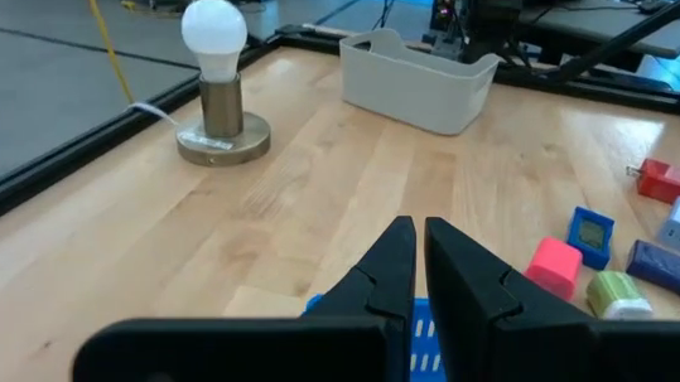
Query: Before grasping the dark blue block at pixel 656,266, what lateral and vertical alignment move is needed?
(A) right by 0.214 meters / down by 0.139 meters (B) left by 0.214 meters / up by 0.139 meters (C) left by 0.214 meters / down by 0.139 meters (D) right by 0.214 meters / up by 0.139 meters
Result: A
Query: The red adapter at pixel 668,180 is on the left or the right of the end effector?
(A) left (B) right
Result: B
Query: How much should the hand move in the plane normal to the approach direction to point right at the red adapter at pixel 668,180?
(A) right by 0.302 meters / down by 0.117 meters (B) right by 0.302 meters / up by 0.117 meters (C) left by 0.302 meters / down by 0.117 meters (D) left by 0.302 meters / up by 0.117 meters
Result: A
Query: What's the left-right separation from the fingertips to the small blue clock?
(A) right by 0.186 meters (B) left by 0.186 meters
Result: A
